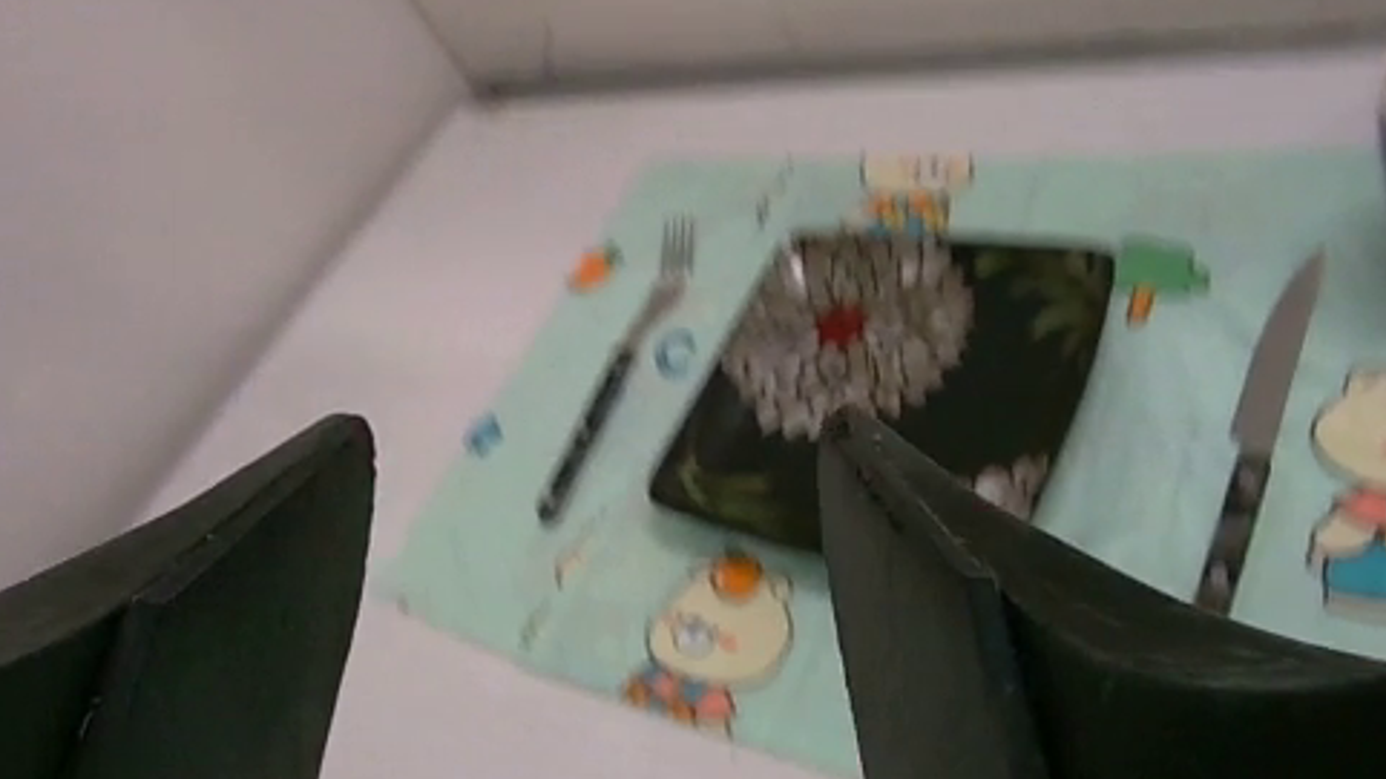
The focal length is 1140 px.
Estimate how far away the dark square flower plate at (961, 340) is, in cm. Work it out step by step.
True span ≈ 19.1 cm
Edges: (706, 381), (1077, 405)
Apparent span = √((1077 − 706)² + (405 − 381)²) = 372 px
Distance = focal length × true span / apparent span = 1140 × 19.1 / 372 = 58.5 cm
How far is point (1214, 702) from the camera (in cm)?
5.0
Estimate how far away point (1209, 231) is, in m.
0.551
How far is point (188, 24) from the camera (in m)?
0.849
